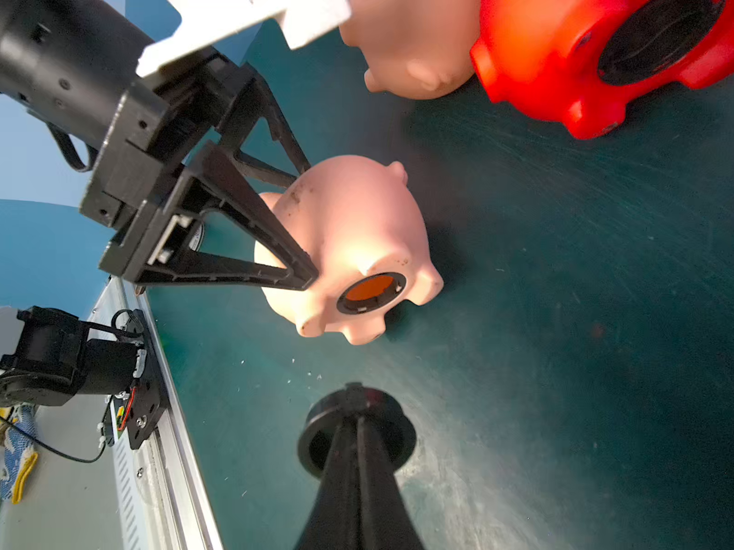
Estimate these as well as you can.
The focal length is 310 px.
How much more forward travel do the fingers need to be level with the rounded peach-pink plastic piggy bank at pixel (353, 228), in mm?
95 millimetres

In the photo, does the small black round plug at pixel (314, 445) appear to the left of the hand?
Yes

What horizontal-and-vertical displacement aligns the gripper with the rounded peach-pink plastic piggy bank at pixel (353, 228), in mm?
2 millimetres right, 29 millimetres up

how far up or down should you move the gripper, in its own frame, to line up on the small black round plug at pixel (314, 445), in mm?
4 millimetres down

